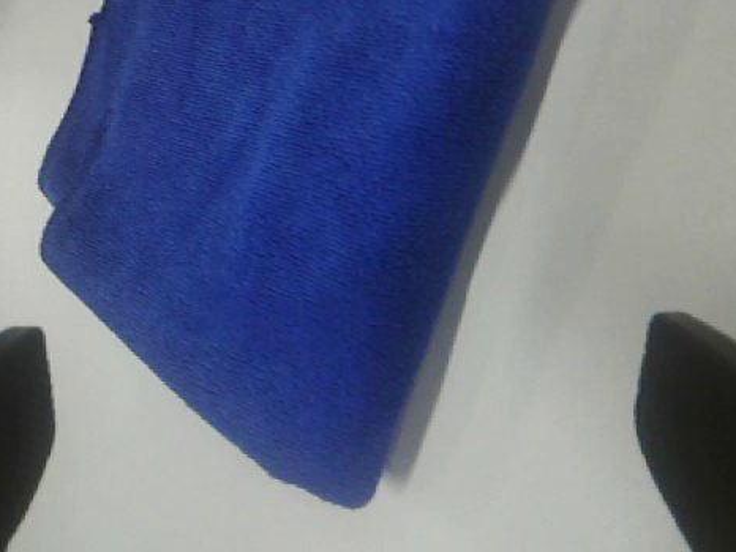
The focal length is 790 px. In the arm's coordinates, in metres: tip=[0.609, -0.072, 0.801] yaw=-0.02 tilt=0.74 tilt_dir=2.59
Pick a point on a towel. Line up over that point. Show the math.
Towel: at (304, 74)
Where the gripper would land: (510, 317)
Gap right in the picture ≈ -0.057 m
Gap up in the picture ≈ 0.055 m
Picture right, in the arm's axes = (cos(yaw), sin(yaw)) = (cos(-0.02), sin(-0.02)) = (1.000, -0.020)
Picture up, in the arm's axes = (-sin(yaw), cos(yaw)) = (0.020, 1.000)
Move = gap right × picture right + gap up × picture up = -0.057 × (1.000, -0.020) + 0.055 × (0.020, 1.000) = (-0.056, 0.056) m
Target = tip + move = (0.609, -0.072) + (-0.056, 0.056) = (0.553, -0.016) m
Distance to move = √((-0.056)² + 0.056²) = 0.079 m
Lined up before moving (within 0.02 m)? 0.079 ≥ 0.02, so no
